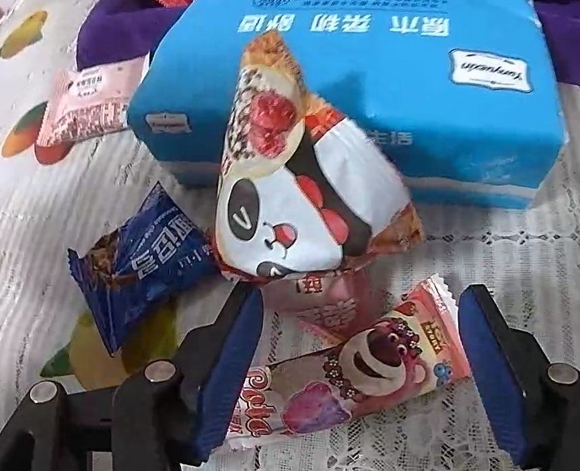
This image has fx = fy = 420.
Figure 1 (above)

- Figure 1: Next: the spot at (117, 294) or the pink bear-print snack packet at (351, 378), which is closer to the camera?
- The pink bear-print snack packet at (351, 378).
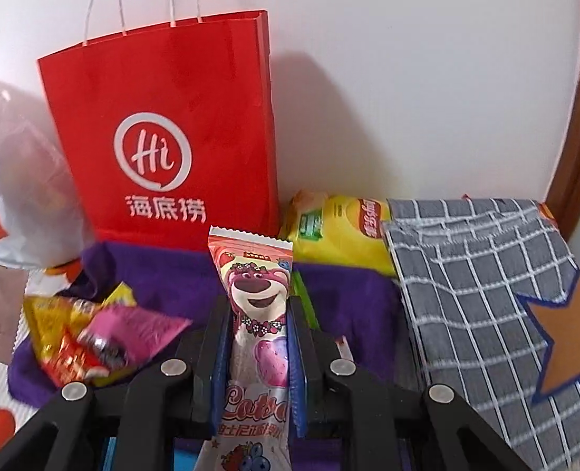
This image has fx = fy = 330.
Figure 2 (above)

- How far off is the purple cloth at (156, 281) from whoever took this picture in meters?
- 0.353 metres.
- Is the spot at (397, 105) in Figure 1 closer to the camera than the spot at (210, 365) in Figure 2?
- No.
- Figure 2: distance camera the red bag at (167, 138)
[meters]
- 0.270 metres.
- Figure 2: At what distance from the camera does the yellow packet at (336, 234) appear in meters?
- 0.364 metres.
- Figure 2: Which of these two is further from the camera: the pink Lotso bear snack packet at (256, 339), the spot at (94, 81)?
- The spot at (94, 81).
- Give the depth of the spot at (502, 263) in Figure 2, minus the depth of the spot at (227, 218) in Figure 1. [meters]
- 0.215 metres.
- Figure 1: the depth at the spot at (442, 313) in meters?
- 0.133 metres.
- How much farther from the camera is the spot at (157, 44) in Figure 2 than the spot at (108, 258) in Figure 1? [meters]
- 0.041 metres.
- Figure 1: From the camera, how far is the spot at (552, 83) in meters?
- 0.109 metres.
